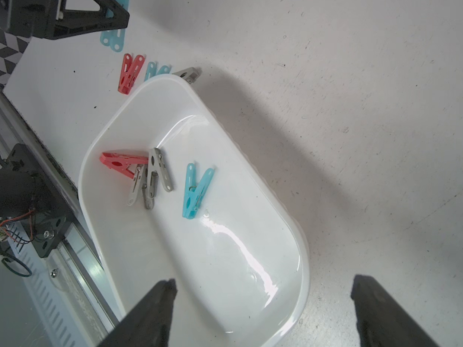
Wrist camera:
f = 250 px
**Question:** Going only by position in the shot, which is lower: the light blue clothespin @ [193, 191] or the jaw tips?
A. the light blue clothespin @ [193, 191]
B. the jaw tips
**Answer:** B

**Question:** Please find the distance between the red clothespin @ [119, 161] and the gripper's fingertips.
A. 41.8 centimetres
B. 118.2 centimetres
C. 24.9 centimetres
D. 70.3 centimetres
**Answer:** C

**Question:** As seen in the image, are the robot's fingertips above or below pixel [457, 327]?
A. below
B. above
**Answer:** B

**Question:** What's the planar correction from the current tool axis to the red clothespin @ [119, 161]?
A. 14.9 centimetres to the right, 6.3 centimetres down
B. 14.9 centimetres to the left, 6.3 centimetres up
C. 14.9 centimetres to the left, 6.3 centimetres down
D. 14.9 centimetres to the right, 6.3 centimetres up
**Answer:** C

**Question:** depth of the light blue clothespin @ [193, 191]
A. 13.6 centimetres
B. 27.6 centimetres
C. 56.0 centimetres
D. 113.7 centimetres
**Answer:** B

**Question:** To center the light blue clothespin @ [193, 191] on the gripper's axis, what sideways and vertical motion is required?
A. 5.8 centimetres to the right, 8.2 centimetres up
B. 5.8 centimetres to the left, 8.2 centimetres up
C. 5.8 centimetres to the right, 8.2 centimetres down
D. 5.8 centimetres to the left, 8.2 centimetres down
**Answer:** D

